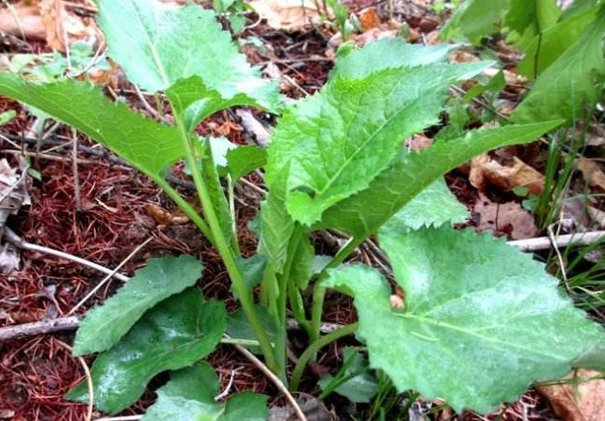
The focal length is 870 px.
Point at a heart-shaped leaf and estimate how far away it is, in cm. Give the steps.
Pixel: (155, 350)
Edges: (78, 400), (221, 303)
Size in pixels = √((221 - 78)² + (400 - 303)²) = 173 px
Real size ≈ 9.7 cm
Distance from the camera = focal length · real size / size in pixels = 870 · 9.7 / 173 = 48.8 cm
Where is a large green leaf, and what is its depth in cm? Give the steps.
Pixel: (421, 177)
Edges: (317, 227), (560, 120)
Size in pixels = √((560 - 317)² + (227 - 120)²) = 266 px
Real size ≈ 13.8 cm
Distance from the camera = focal length · real size / size in pixels = 870 · 13.8 / 266 = 45.1 cm
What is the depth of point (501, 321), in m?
0.427
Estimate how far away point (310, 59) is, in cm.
84.2
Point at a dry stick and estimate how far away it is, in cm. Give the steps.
Pixel: (57, 254)
Edges: (4, 235), (127, 278)
Size in pixels = √((127 - 4)² + (278 - 235)²) = 130 px
Real size ≈ 8.4 cm
Distance from the camera = focal length · real size / size in pixels = 870 · 8.4 / 130 = 56.2 cm
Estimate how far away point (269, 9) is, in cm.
94.6
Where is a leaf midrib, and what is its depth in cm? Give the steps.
Pixel: (474, 334)
Edges: (397, 313), (566, 360)
Size in pixels = √((566 - 397)² + (360 - 313)²) = 175 px
Real size ≈ 8.7 cm
Distance from the camera = focal length · real size / size in pixels = 870 · 8.7 / 175 = 43.3 cm
